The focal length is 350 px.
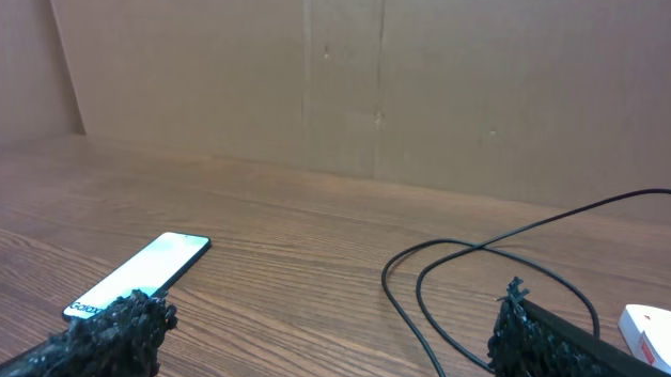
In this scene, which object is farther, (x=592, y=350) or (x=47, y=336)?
(x=47, y=336)

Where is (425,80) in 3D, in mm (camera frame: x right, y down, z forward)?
(150, -179, 574)

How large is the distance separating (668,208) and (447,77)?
37.9 centimetres

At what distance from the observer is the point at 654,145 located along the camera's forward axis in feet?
1.62

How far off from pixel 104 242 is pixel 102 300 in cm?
14.1

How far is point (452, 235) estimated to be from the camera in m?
0.49

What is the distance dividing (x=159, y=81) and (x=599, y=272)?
2.866 ft

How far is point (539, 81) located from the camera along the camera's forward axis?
51.6 centimetres

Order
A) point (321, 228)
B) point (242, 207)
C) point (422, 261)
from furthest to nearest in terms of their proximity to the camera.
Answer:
point (242, 207)
point (321, 228)
point (422, 261)

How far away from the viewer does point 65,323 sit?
13.33 inches

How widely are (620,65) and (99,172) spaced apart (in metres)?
0.92

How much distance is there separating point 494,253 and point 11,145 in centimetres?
111.1

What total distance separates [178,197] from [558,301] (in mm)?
569

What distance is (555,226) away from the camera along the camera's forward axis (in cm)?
51.1

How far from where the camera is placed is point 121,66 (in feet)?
2.64

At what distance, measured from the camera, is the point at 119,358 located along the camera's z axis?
0.08 m

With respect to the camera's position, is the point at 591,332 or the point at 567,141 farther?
the point at 567,141

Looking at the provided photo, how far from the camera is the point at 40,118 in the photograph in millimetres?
890

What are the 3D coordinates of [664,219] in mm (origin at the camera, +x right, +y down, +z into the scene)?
(493, 46, 520)

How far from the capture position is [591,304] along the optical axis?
36.5cm

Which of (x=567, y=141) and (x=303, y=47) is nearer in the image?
(x=567, y=141)

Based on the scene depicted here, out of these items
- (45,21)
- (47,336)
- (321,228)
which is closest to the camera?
(47,336)

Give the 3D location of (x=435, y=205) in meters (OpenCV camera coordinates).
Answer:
(0.164, 0.028, 0.571)
